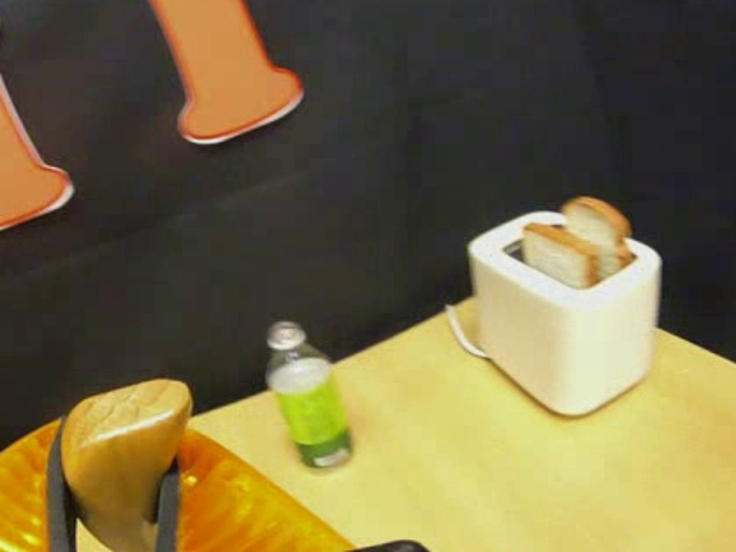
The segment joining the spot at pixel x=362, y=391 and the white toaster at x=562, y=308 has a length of 32 centimeters.
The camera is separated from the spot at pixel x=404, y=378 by 73 centimeters.
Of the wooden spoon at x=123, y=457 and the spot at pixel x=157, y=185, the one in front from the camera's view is the wooden spoon at x=123, y=457.
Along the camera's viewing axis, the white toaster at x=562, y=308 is 50 centimeters out.
